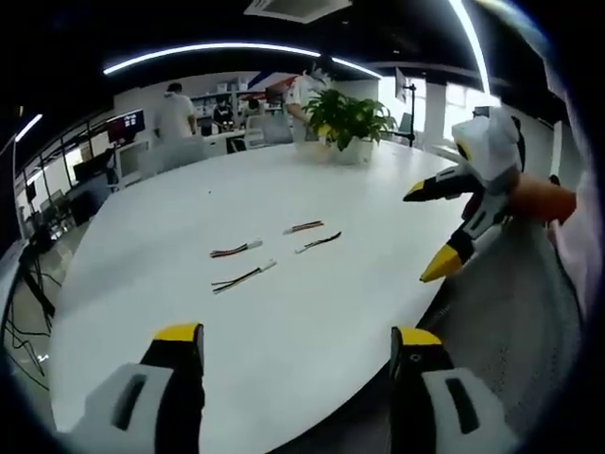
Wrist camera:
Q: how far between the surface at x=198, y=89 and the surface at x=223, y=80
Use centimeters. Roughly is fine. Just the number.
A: 81
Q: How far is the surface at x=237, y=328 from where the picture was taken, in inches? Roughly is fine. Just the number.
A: 8
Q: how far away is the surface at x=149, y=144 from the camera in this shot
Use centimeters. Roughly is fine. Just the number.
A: 152
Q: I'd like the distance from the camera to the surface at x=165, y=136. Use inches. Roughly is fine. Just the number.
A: 74
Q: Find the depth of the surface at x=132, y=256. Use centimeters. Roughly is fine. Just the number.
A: 30
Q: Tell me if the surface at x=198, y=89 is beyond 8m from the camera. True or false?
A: false
